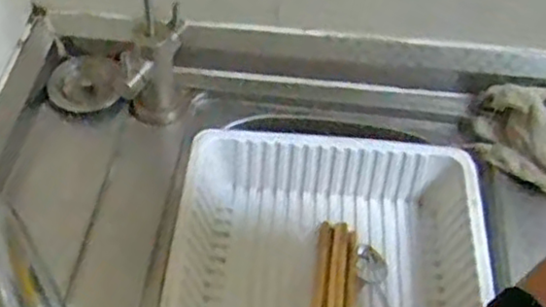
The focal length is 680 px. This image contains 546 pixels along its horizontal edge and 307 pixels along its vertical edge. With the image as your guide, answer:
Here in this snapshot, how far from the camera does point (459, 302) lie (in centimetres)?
64.2

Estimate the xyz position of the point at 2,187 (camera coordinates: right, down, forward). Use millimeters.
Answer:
(-267, 33, 673)

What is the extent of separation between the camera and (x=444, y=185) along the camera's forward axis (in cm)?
73.8

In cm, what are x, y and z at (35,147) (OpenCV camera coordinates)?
(-24.3, -0.7, 69.5)

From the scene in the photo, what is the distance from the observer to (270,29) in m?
0.741

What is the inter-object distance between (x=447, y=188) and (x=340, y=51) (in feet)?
0.618

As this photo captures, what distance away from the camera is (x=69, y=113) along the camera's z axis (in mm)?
721

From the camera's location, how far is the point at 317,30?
73.5 centimetres

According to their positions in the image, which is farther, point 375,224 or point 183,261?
point 375,224

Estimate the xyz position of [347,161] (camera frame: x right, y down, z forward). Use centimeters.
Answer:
(8.0, 0.9, 73.7)

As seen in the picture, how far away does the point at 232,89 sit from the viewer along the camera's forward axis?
77.3 centimetres

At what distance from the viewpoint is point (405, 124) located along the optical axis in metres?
0.761

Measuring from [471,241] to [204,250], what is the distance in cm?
26.5

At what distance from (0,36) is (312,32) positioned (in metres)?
0.320

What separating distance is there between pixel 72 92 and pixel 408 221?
1.300 feet

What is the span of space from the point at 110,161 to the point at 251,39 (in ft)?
0.666

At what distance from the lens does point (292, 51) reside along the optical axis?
75.3 cm

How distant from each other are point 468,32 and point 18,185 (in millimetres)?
483

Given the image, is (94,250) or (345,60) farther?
(345,60)

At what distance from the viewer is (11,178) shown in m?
0.673

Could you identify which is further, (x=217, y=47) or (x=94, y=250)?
(x=217, y=47)
